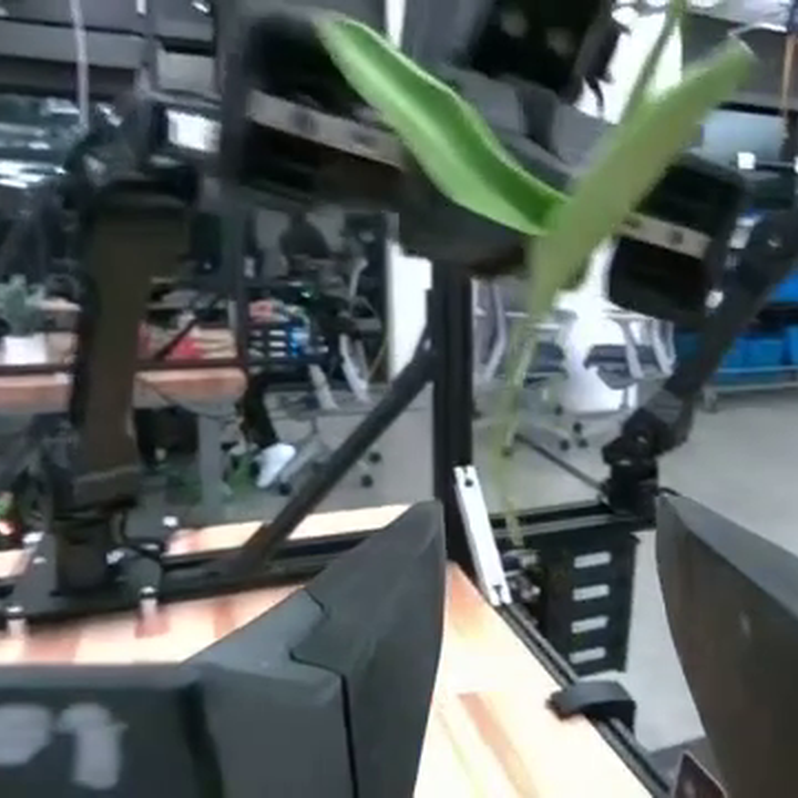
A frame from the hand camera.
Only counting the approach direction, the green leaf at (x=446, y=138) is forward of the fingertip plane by 2.8 inches.
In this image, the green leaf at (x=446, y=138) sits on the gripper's left.
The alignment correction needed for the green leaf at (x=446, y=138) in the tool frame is 0.8 inches left and 2.2 inches up.
